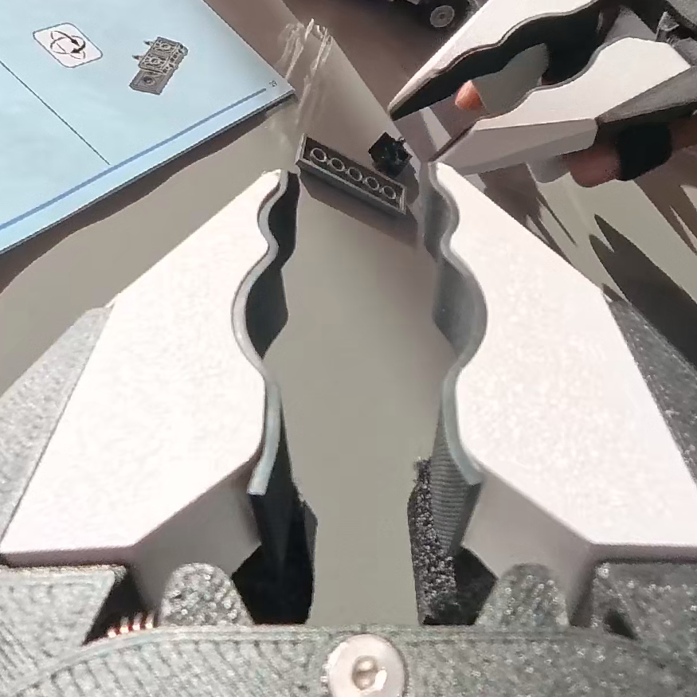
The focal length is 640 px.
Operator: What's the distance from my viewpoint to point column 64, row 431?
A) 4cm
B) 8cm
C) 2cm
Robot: B
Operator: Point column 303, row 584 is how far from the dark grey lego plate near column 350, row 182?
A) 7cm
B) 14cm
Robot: B
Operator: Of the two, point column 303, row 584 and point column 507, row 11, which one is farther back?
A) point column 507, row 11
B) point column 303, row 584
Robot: A
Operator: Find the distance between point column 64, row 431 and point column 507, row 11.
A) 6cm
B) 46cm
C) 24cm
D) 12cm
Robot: C
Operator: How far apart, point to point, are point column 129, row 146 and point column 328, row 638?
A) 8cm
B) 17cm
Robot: B
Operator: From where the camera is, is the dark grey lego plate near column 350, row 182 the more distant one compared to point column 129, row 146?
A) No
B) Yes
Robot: B
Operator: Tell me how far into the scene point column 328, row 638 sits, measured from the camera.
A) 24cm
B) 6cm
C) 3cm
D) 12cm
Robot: B
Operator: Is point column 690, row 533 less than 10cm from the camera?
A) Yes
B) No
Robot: A
